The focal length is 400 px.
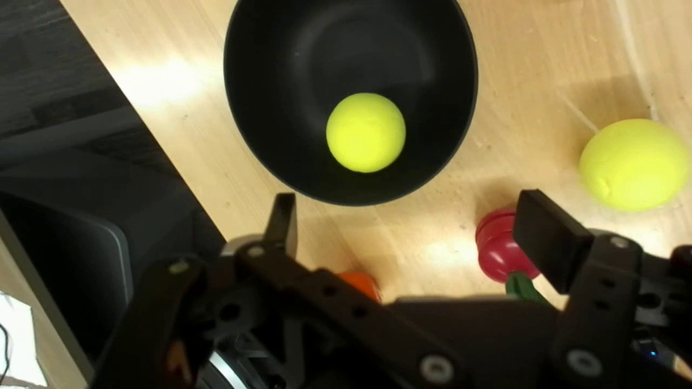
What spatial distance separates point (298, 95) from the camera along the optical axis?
336 mm

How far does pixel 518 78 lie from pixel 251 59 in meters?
0.201

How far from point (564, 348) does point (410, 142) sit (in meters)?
0.248

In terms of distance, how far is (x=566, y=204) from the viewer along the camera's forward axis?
0.310 m

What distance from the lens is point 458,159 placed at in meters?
0.325

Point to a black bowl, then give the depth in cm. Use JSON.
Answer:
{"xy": [346, 189], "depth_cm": 31.0}

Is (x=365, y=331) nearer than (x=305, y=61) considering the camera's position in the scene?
Yes

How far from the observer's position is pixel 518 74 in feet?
0.957

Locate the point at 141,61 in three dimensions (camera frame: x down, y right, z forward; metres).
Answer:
(-0.128, -0.194, 0.375)

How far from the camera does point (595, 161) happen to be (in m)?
0.264

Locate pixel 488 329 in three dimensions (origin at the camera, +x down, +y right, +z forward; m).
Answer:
(0.028, 0.030, 0.083)

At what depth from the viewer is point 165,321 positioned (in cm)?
8.3

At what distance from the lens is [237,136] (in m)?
0.369

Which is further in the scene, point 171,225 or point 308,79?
point 171,225

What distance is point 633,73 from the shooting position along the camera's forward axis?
270 millimetres

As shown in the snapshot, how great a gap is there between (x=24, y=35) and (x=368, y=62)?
1.629 metres

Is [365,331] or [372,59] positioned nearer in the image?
[365,331]

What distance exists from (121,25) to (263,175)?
19.1 centimetres
